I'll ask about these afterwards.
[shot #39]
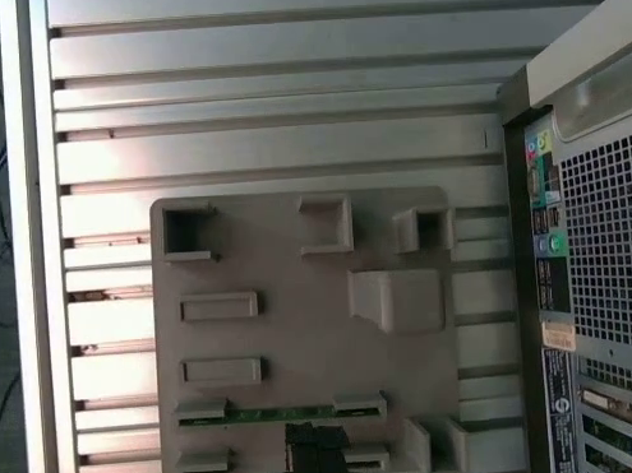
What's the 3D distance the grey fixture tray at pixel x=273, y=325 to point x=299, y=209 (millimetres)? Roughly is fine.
Around 85 mm.
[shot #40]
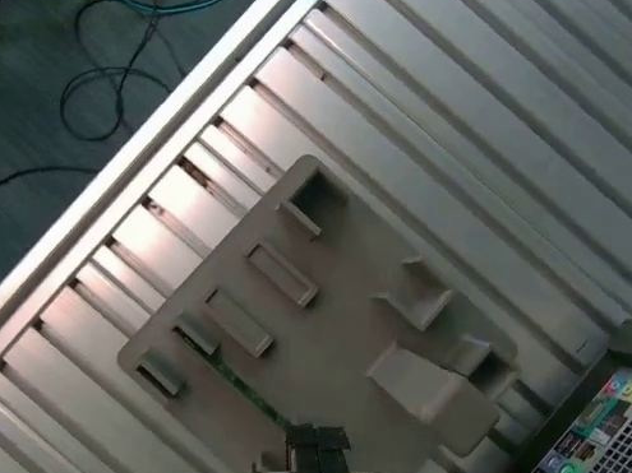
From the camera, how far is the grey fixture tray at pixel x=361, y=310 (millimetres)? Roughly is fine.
Around 368 mm.
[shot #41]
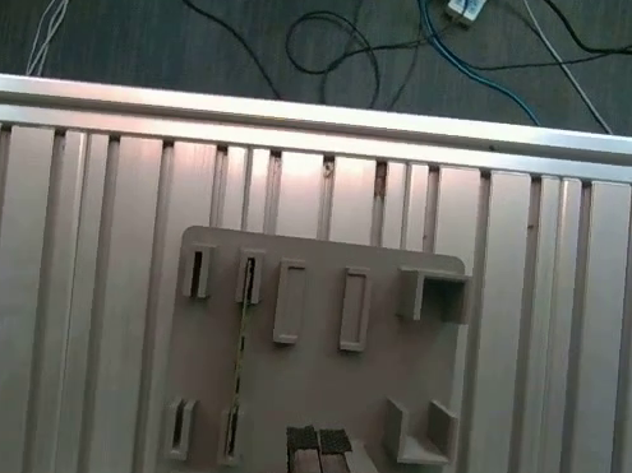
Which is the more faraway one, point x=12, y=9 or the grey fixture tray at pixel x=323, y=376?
Point x=12, y=9.
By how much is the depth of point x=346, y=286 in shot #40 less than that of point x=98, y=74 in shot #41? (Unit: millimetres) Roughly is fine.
819 mm.
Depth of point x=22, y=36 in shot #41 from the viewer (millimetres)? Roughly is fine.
Around 1181 mm.
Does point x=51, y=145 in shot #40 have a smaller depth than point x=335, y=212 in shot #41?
No.
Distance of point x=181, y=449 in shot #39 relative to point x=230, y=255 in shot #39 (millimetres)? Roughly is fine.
Around 143 mm.
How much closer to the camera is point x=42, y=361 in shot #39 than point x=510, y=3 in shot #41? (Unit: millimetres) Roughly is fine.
951 mm.
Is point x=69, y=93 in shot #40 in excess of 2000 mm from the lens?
No.
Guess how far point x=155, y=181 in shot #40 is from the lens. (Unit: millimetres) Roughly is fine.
Around 370 mm.
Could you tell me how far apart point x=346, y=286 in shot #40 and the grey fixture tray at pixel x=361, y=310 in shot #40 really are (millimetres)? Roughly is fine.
Around 21 mm.
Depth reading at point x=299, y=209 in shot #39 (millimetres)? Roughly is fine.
Around 355 mm.
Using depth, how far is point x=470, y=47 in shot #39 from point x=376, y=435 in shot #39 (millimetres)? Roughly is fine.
Around 297 mm.
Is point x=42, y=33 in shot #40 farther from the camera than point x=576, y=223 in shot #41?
Yes.
